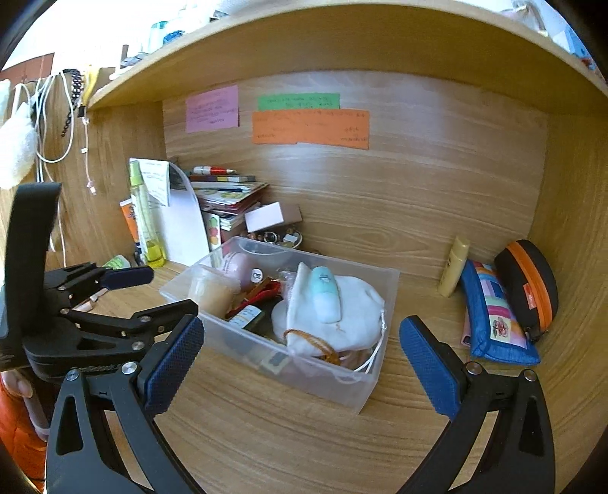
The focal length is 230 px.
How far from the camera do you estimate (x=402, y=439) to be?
16.1cm

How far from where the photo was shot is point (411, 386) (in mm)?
215

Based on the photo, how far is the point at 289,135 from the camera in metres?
0.368

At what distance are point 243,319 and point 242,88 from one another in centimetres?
39.1

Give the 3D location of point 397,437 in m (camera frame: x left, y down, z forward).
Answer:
(-0.096, 0.182, 0.164)

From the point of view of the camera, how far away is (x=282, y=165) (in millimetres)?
400

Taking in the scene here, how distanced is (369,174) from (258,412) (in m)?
0.362

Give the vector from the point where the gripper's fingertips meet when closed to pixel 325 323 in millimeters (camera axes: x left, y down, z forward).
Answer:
(-21, 25, 71)

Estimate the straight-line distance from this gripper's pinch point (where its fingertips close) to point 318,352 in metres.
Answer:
0.066

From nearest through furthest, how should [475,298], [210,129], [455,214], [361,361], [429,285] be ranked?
1. [361,361]
2. [475,298]
3. [455,214]
4. [429,285]
5. [210,129]

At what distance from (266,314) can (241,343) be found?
7.0cm

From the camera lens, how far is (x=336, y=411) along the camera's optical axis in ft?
0.654

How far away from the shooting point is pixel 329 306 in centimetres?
21.3

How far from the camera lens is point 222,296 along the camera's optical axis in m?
0.270

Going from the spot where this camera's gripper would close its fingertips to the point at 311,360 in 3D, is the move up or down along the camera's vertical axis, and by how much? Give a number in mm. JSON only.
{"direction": "down", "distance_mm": 50}

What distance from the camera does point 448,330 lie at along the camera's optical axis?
28.1cm

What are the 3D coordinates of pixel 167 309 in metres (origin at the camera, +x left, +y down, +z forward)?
(0.090, 0.039, 0.139)

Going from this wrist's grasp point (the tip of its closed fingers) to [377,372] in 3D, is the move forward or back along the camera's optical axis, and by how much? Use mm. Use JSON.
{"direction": "forward", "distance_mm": 32}

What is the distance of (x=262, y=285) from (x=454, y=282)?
299 mm

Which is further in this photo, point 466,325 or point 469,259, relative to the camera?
point 469,259

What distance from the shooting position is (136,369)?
0.060m

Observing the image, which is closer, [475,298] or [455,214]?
[475,298]

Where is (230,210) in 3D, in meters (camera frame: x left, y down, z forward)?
(0.113, -0.069, 0.364)

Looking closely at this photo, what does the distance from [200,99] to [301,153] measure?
25.8cm

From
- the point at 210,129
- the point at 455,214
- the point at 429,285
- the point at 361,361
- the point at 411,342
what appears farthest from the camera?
the point at 210,129

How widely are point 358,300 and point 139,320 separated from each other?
0.182 meters

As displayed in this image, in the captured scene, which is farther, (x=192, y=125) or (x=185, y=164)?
(x=185, y=164)
